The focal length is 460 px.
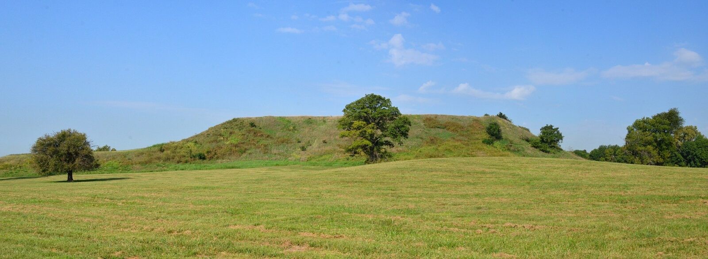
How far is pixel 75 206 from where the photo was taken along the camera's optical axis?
18719mm

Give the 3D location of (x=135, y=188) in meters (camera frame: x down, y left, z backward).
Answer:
(3.49, 12.94, -27.00)

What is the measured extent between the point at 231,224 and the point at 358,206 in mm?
5760

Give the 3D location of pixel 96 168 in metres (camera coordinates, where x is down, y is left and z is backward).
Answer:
(3.53, 23.64, -41.78)

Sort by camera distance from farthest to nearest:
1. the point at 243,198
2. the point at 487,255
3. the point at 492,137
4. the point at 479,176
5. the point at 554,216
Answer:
the point at 492,137
the point at 479,176
the point at 243,198
the point at 554,216
the point at 487,255

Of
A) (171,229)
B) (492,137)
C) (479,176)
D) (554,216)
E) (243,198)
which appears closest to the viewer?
(171,229)

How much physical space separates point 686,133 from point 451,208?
72.7 meters

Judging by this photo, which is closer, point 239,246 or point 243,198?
point 239,246

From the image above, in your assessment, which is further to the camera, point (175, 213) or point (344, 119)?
point (344, 119)

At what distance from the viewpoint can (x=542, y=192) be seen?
2227 centimetres

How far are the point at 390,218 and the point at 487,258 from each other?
19.1ft

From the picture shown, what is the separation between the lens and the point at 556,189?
23141 mm

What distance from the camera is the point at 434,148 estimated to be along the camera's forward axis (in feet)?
217

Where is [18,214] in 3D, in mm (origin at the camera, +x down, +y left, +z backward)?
(2977, 11805, -16047)

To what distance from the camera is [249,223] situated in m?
13.9

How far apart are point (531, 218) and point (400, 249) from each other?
6.47 metres

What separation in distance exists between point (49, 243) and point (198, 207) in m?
7.15

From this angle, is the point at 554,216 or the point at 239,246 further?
the point at 554,216

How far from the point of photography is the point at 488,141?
70.9 meters

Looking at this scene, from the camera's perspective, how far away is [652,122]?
2515 inches

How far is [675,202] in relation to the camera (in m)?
18.1

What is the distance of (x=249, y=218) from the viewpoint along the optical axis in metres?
14.8

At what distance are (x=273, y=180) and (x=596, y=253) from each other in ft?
80.7
